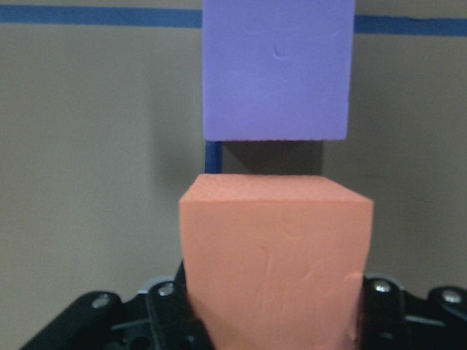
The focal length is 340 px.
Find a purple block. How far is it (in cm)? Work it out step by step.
Location: (277, 69)
Endpoints: (202, 70), (350, 70)
Span in the image = 350 − 202 = 148 px
Physical span ≈ 5.9 cm
Depth = focal length × physical span / span in the image = 340 × 5.9 / 148 = 13.6 cm
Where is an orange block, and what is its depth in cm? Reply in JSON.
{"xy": [273, 255], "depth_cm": 10.9}
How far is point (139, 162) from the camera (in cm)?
20.7
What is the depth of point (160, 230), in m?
0.213
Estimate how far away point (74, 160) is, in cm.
20.7
